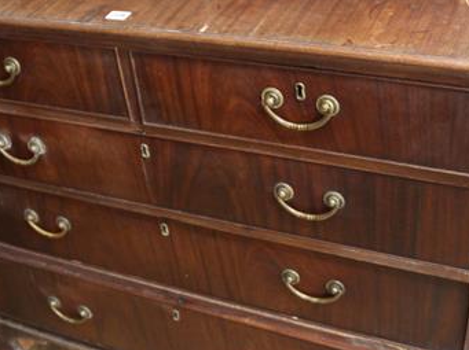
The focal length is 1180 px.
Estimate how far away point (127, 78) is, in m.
1.903
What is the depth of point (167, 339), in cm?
231.6
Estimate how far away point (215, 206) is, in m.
2.006
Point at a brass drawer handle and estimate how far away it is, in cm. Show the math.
Pixel: (278, 100)
Edge pixels: (262, 105), (336, 114)
Size in pixels = sqrt((336 - 262)**2 + (114 - 105)**2) = 75 px
Real size ~ 11.4 cm
Distance from the camera = focal length * real size / size in pixels = 1180 * 11.4 / 75 = 179.4 cm
